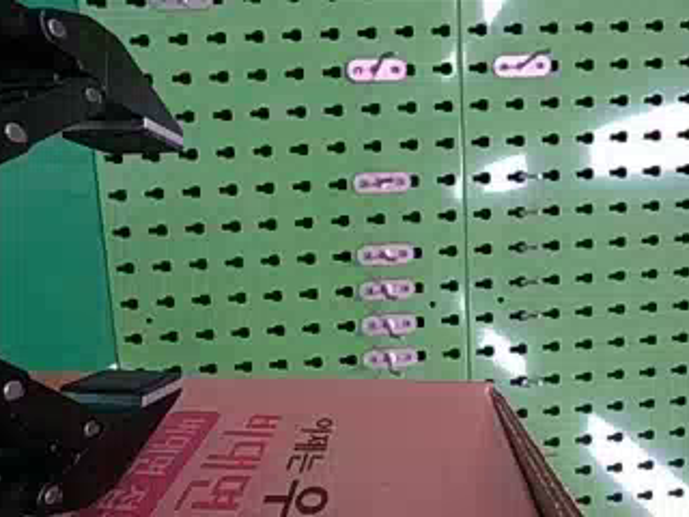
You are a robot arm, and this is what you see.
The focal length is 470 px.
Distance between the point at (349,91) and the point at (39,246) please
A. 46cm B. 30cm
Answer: A.
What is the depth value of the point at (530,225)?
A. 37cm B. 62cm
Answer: B.
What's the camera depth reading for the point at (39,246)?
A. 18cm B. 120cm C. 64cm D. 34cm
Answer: C.
